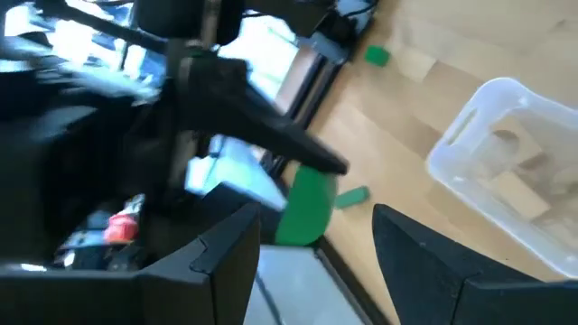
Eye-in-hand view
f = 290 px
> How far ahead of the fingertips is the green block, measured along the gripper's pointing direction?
~26 millimeters
